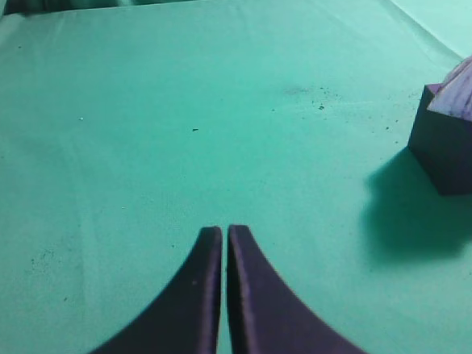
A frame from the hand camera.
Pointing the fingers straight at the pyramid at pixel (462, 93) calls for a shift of 16.3 centimeters right and 1.2 centimeters up.
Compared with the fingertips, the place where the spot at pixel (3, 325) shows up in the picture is lower.
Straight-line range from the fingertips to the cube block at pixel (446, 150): 24.5 centimeters.
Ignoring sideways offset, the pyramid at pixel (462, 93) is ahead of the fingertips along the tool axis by 17.0 centimeters.
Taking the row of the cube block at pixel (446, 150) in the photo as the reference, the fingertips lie below it.
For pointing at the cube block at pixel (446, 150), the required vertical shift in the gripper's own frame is down.
